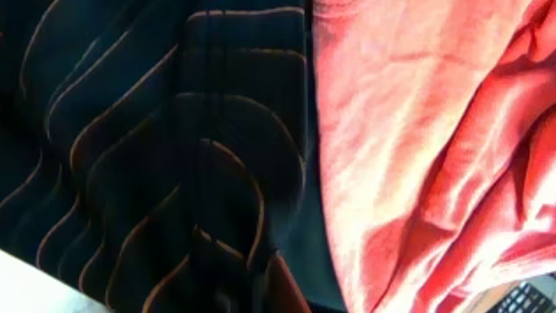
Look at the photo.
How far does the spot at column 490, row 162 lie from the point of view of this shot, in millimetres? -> 305 mm.
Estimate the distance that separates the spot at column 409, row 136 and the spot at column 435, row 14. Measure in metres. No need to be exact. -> 0.06 m.
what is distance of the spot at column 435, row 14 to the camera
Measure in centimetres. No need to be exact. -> 24 cm.
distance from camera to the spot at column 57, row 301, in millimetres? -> 245 mm.
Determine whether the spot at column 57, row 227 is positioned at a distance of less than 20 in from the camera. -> Yes.
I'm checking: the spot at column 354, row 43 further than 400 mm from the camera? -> No.
